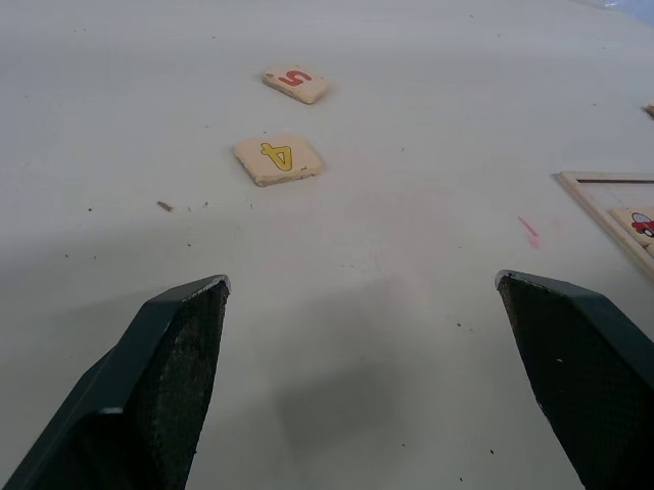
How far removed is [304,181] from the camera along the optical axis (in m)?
0.20

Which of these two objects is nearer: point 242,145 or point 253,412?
point 253,412

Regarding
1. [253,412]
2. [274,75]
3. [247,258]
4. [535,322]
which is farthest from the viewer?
[274,75]

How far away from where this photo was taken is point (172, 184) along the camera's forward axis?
172mm

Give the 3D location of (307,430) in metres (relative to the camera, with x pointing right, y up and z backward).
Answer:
(-0.006, -0.054, -0.117)

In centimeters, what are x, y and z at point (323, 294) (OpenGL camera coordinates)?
(-0.2, -2.0, -15.2)

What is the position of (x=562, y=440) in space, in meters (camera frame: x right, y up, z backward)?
(0.045, -0.038, -0.077)

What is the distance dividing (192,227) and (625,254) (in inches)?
8.86

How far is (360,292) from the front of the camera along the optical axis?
0.516 ft

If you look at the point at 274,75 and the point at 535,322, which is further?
the point at 274,75

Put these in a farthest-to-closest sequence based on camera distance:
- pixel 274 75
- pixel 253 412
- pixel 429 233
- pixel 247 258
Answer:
pixel 274 75, pixel 429 233, pixel 247 258, pixel 253 412

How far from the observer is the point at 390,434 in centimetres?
12.2

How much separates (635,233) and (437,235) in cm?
13.0

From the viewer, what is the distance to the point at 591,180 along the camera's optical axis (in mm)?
263

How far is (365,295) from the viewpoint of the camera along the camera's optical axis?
15.7 centimetres

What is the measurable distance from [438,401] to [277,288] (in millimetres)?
67

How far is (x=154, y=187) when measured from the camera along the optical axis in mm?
169

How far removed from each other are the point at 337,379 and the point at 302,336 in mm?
18

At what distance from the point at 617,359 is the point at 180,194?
0.16 metres

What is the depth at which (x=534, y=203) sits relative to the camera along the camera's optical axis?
0.764 ft

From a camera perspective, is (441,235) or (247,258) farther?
(441,235)

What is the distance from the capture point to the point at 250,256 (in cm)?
15.6

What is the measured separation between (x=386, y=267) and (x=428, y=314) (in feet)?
0.08
